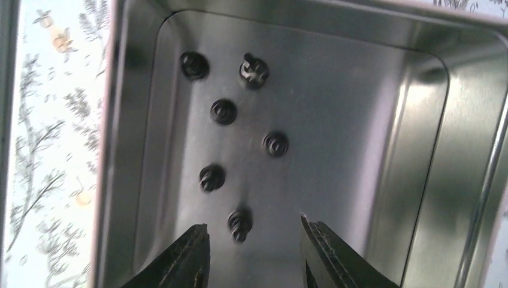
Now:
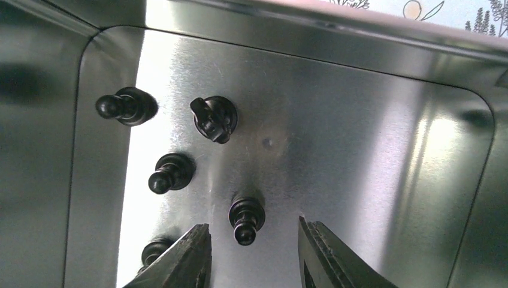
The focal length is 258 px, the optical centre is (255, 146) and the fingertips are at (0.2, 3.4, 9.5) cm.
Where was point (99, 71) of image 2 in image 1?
[171, 43]
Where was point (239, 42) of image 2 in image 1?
[269, 21]
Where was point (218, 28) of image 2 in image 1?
[257, 10]
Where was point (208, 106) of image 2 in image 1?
[253, 58]
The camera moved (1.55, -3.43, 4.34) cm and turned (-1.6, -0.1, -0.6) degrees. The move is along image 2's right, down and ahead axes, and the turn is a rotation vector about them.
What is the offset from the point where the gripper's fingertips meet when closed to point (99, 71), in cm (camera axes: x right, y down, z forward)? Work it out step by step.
In image 1: (171, 43)
Lens distortion: small
With the camera's turn undone = (171, 43) rotated by (1.6, 0.1, 0.6) degrees = (172, 34)
Disparity in x = 172 - 99 = 73 px
Pixels from centre = 172 - 255 = -83 px
Depth = (focal length · move right - pixels from centre · move ahead) / disparity = (258 · 1.55 - (-83) · 4.34) / 73 = (399.9 - (-360.22)) / 73 = 760.12 / 73 = 10.4 cm
Right of the camera = (x - centre x) · depth / focal length = (99 - 255) · 10.4 / 258 = -6.3 cm
Down from the camera = (y - centre y) · depth / focal length = (71 - 146) · 10.4 / 258 = -3.0 cm
Offset = (right, down, depth) - fingertips = (-6.3, -3.0, 10.4) - (0.2, 3.4, 9.5) = (-6.5, -6.4, 0.9) cm
Would the fingertips close on that exact spot? no
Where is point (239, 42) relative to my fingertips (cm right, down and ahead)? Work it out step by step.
In image 1: (269, 21)
Lens distortion: small
With the camera's turn undone = (269, 21) rotated by (1.6, 0.1, 0.6) degrees = (271, 12)
Disparity in x = 271 - 239 = 32 px
Pixels from centre = 271 - 255 = 16 px
Depth = (focal length · move right - pixels from centre · move ahead) / disparity = (258 · 1.55 - 16 · 4.34) / 32 = (399.9 - 69.44) / 32 = 330.46 / 32 = 10.3 cm
Right of the camera = (x - centre x) · depth / focal length = (239 - 255) · 10.3 / 258 = -0.6 cm
Down from the camera = (y - centre y) · depth / focal length = (42 - 146) · 10.3 / 258 = -4.2 cm
Offset = (right, down, depth) - fingertips = (-0.6, -4.2, 10.3) - (0.2, 3.4, 9.5) = (-0.8, -7.6, 0.8) cm
Would the fingertips close on that exact spot? no
